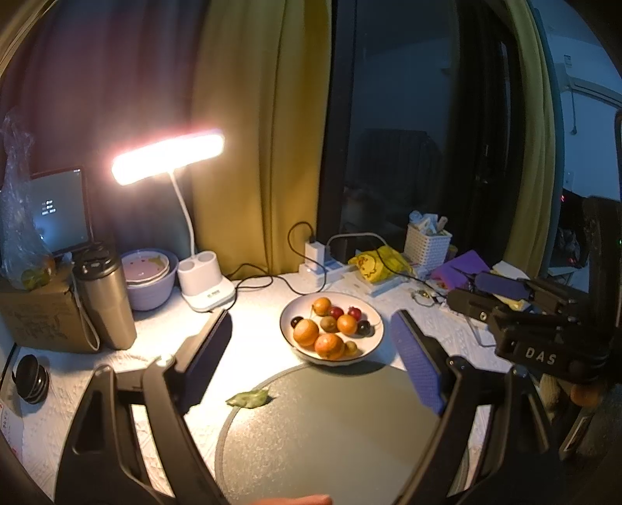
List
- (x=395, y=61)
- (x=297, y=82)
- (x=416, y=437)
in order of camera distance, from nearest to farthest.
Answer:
1. (x=416, y=437)
2. (x=297, y=82)
3. (x=395, y=61)

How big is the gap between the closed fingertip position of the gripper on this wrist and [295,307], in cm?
30.3

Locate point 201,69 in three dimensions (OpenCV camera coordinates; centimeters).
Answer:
(-18.5, -31.2, 28.9)

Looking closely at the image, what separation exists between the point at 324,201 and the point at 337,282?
204mm

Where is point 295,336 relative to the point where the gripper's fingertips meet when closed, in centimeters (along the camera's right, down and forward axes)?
(-2.1, 9.7, 21.6)

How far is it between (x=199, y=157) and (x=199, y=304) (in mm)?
274

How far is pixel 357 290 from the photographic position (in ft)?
1.703

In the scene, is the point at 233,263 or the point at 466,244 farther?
the point at 466,244

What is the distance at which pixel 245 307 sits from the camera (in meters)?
0.446

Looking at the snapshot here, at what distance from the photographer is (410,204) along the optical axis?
0.807 m

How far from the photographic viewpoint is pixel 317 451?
20.1 centimetres

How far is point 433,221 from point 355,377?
452 millimetres

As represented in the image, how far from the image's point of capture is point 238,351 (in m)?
0.340

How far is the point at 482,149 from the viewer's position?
0.782 meters

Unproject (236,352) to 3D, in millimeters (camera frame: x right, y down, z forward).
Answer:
(-116, 160, 340)

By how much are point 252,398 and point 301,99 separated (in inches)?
19.28

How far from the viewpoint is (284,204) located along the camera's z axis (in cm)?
48.9

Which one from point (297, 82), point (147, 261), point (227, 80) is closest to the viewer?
point (227, 80)

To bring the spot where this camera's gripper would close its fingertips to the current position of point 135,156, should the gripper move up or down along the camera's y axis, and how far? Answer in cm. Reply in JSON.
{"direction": "up", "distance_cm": 14.5}

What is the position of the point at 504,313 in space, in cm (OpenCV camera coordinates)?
(13.0, 4.2, 11.5)

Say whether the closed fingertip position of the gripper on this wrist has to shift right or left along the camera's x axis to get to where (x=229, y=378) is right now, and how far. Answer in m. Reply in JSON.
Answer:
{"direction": "left", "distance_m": 0.114}

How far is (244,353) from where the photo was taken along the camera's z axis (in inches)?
13.37

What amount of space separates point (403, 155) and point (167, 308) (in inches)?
30.70

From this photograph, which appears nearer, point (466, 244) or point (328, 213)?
point (328, 213)

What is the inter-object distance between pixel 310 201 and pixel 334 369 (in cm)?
32.6

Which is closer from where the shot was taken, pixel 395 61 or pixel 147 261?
pixel 147 261

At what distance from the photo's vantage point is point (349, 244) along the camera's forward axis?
0.554m
